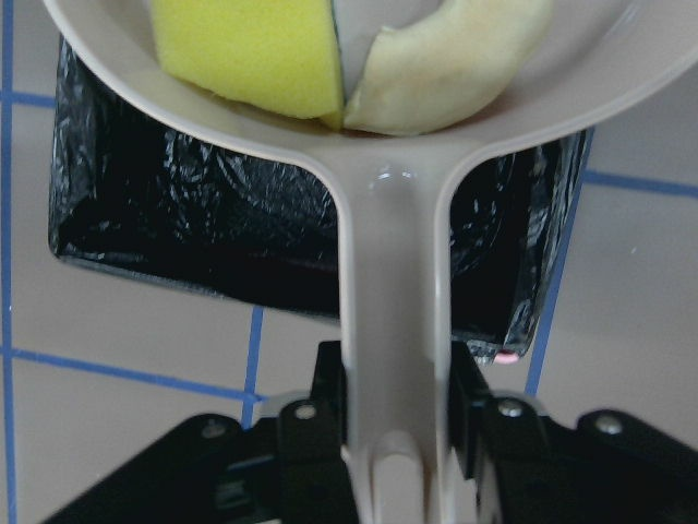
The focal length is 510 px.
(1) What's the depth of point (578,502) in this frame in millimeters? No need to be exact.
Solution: 78
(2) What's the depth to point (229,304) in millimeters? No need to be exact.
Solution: 442
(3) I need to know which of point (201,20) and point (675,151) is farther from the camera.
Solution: point (675,151)
